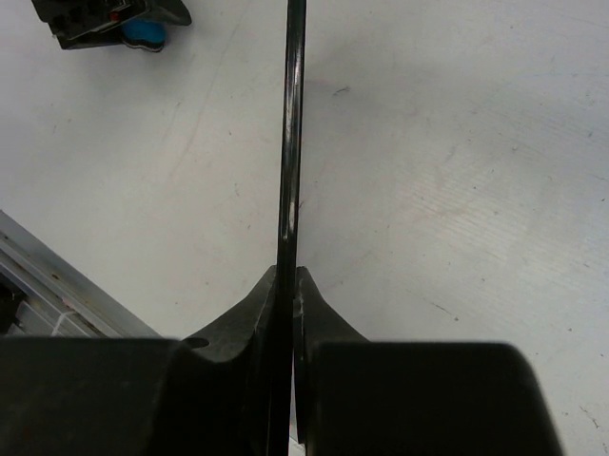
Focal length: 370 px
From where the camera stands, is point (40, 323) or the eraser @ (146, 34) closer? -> eraser @ (146, 34)
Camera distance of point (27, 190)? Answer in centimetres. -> 42.1
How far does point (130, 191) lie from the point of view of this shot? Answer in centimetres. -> 37.4
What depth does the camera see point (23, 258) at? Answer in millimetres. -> 416
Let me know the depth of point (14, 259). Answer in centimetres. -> 41.9
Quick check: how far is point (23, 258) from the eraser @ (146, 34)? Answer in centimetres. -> 28.3
